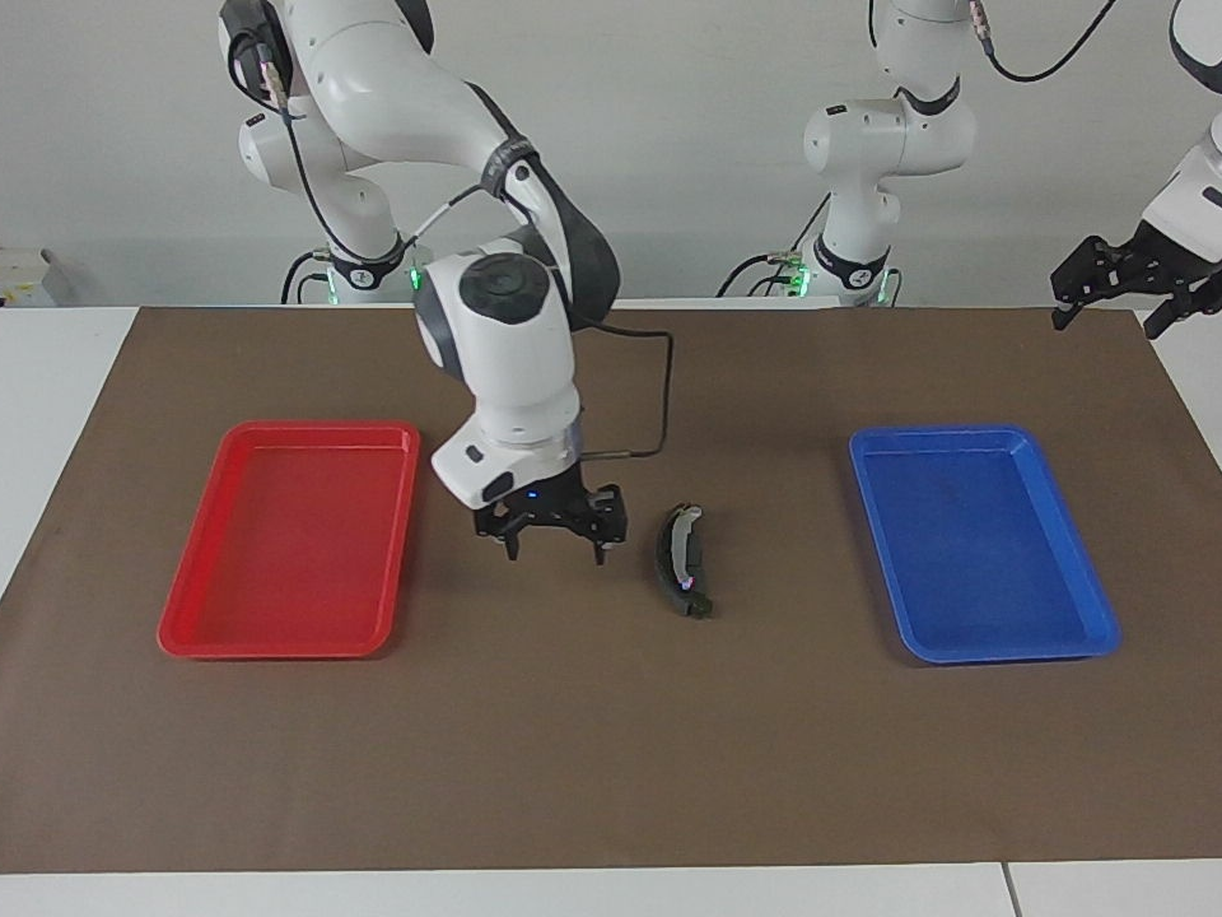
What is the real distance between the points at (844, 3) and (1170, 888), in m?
1.472
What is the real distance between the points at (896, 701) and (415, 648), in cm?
55.7
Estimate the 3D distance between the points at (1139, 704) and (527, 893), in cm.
71.4
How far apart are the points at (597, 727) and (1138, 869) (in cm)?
56.8
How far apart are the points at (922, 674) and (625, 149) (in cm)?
127.6
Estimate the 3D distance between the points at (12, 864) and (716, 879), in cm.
69.7
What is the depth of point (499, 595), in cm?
95.6
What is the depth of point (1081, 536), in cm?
100.0
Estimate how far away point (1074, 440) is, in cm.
111.3
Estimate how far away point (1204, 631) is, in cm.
94.9
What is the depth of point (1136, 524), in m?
1.035
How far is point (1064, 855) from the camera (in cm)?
80.0
